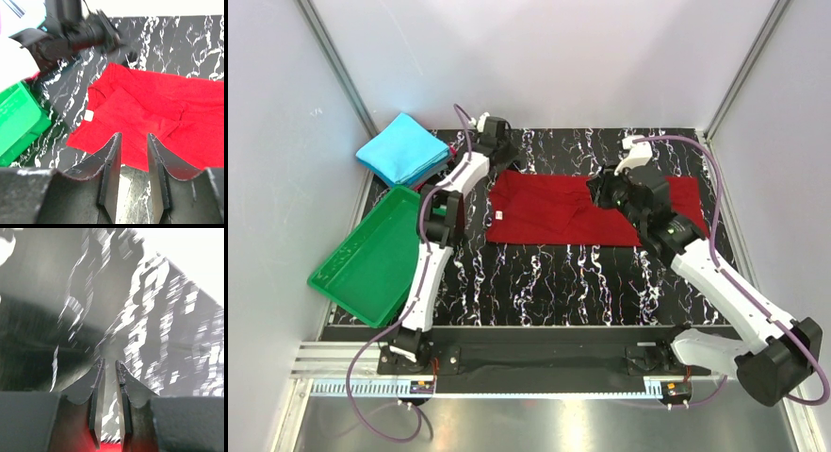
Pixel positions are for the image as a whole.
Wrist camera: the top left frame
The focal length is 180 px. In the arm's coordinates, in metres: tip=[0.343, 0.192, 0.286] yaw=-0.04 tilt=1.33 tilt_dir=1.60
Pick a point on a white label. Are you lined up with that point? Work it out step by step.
White label: at (88, 115)
Spot straight below the gripper: (172, 176)
Error right in the picture ≈ -0.210 m
Error up in the picture ≈ 0.167 m
Picture right, in the arm's axes = (cos(yaw), sin(yaw)) = (cos(-0.04), sin(-0.04)) = (0.999, -0.040)
Picture up, in the arm's axes = (-sin(yaw), cos(yaw)) = (0.040, 0.999)
Move = error right * picture right + error up * picture up = -0.210 * (0.999, -0.040) + 0.167 * (0.040, 0.999) = (-0.203, 0.175) m
Goal = tip + move = (0.343, 0.192) + (-0.203, 0.175) = (0.140, 0.367) m
Length of the move = sqrt((-0.203)^2 + 0.175^2) = 0.268 m
Lined up (within 0.02 m)? 0.268 >= 0.02, so no
